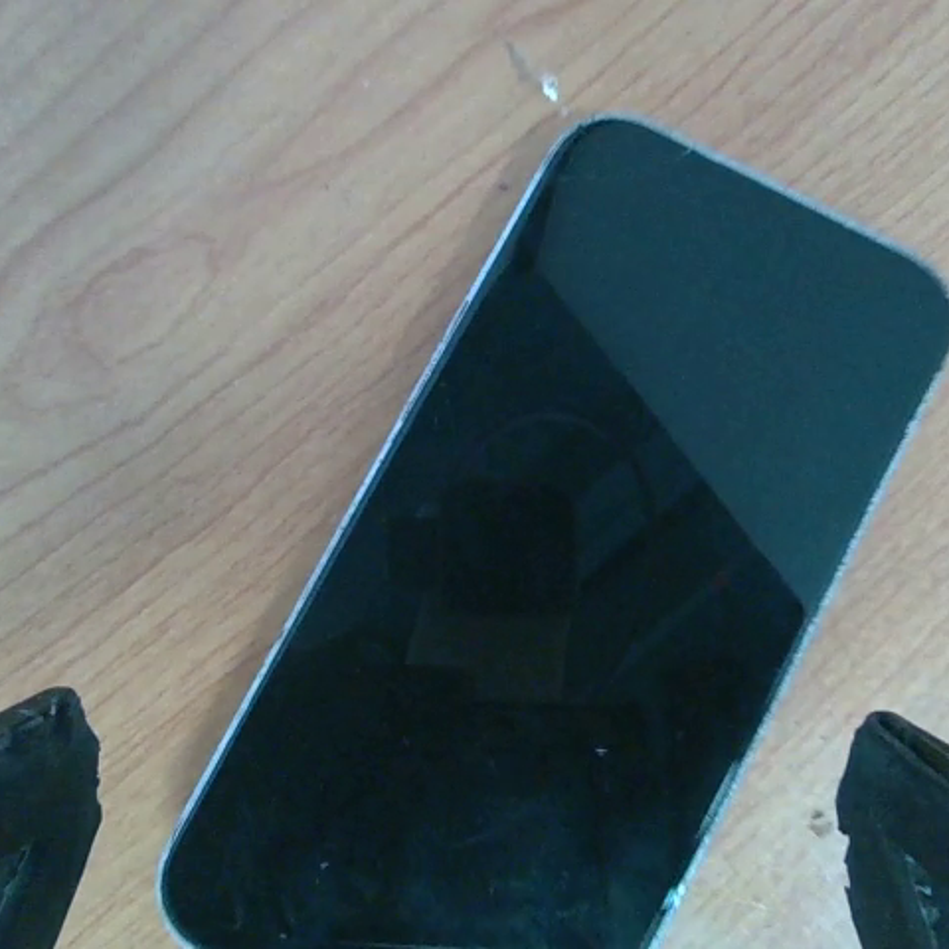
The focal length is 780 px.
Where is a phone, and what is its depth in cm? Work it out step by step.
Pixel: (499, 720)
Edge pixels: (354, 500), (768, 707)
Span in the image = √((768 - 354)² + (707 - 500)²) = 463 px
Real span ≈ 7.3 cm
Distance from the camera = focal length × real span / span in the image = 780 × 7.3 / 463 = 12.3 cm
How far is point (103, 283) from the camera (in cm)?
13.6
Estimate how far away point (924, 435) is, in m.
0.128
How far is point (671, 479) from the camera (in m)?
0.124
